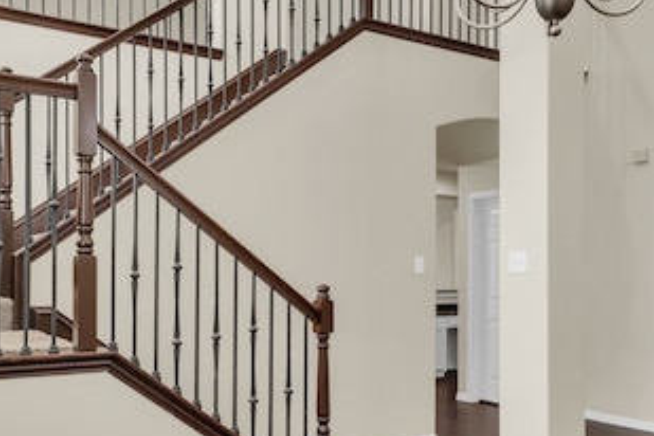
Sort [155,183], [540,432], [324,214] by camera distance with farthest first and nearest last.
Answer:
[324,214] > [540,432] > [155,183]

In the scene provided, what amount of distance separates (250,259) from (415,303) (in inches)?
85.1

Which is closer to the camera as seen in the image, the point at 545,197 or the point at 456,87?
the point at 545,197

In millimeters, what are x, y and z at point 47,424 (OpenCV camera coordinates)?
(-977, 721, 2273)

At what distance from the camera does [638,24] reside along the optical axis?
5.46 metres

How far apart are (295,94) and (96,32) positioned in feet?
4.74

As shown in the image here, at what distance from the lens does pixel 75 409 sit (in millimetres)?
2333

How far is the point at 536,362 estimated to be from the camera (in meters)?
3.59

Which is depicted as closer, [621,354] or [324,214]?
[324,214]

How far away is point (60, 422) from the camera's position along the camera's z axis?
2298 mm

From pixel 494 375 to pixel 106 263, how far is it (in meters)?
3.84

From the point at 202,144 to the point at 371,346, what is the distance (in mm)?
1678

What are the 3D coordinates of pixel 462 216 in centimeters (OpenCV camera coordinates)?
(123, 1, 650)

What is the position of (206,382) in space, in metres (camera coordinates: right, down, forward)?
(-0.70, 0.95, 3.87)

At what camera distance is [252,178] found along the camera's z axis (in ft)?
13.5

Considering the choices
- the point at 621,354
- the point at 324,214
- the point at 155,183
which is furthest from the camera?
the point at 621,354

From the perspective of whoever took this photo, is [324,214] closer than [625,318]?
Yes

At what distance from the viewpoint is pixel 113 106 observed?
173 inches

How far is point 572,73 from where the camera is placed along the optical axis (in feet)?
12.5

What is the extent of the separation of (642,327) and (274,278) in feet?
11.5

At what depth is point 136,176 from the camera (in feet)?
8.55

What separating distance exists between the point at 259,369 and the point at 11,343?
1742 millimetres

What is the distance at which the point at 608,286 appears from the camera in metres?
5.49
